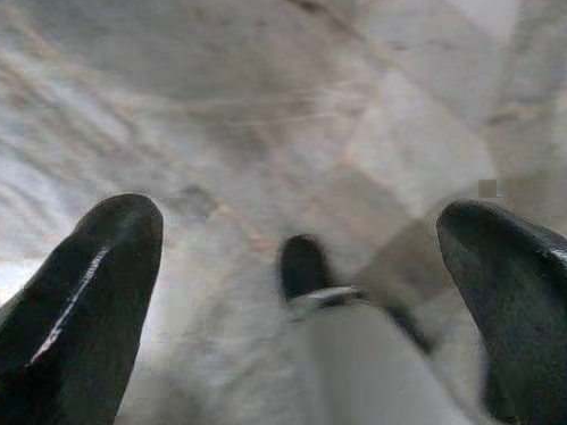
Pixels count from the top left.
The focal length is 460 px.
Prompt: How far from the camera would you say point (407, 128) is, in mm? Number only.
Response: 661

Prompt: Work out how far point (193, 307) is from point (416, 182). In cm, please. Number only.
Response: 35.9

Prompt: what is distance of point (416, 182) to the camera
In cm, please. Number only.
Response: 66.3

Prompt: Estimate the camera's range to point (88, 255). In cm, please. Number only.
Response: 7.2

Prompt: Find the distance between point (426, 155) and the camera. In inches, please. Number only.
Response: 26.1

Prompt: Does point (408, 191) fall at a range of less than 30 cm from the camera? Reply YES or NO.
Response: NO.

